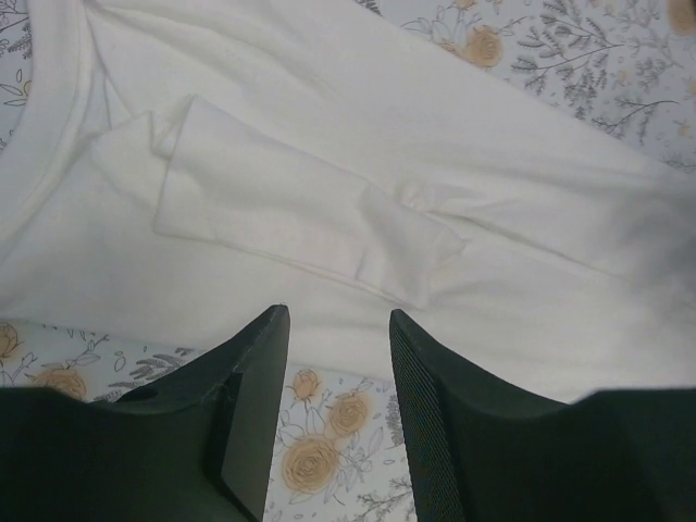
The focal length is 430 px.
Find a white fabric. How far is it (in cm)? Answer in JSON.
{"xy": [247, 154], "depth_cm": 25.5}
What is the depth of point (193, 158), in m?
0.246
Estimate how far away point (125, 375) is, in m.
0.244
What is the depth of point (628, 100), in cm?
36.4
